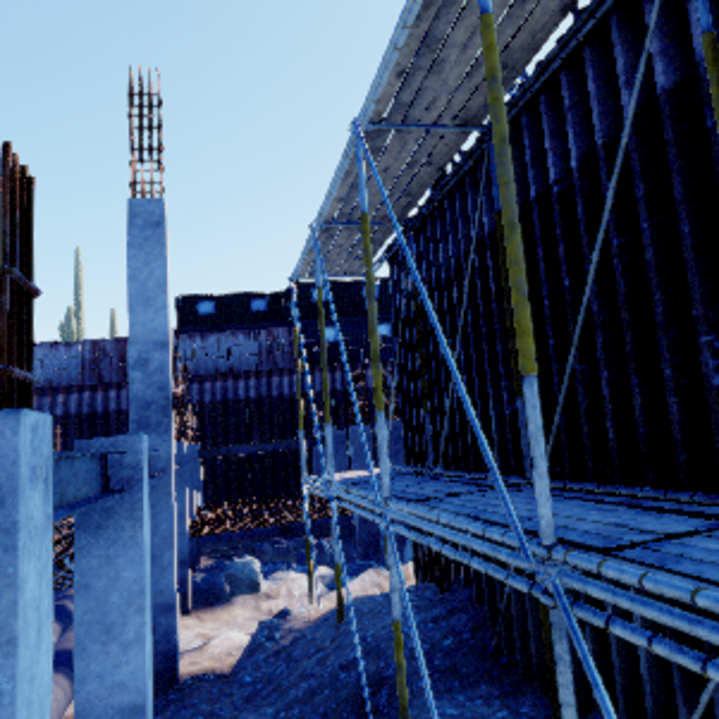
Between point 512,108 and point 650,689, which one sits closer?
point 650,689

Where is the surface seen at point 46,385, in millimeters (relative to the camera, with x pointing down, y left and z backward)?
(842, 14011, -39038)

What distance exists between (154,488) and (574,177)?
29.0ft

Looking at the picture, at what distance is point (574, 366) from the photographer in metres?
6.93

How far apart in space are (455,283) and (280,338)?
30792mm

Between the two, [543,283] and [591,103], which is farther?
[543,283]

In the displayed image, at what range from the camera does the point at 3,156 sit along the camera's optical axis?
11.1 ft

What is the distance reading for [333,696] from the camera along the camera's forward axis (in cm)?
1000

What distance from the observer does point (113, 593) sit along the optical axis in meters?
7.99

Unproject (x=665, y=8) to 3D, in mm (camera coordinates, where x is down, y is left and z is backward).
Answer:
(-2568, -2228, -5021)

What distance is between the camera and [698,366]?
5218 millimetres

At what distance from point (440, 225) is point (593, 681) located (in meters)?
8.36

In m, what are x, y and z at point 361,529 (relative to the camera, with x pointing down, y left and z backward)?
(4.77, -0.30, -23.38)

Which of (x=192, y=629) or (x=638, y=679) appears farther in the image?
(x=192, y=629)

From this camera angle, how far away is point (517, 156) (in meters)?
7.98

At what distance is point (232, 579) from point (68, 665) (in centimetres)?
659

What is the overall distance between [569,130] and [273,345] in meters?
34.7

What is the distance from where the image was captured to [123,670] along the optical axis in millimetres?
7945

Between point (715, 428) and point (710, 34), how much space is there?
101 inches

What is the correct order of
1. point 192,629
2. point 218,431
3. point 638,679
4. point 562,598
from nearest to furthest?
point 562,598, point 638,679, point 192,629, point 218,431

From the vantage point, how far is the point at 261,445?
28403 mm

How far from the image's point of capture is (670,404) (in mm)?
5399

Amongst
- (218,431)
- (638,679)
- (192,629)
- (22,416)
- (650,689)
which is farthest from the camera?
(218,431)
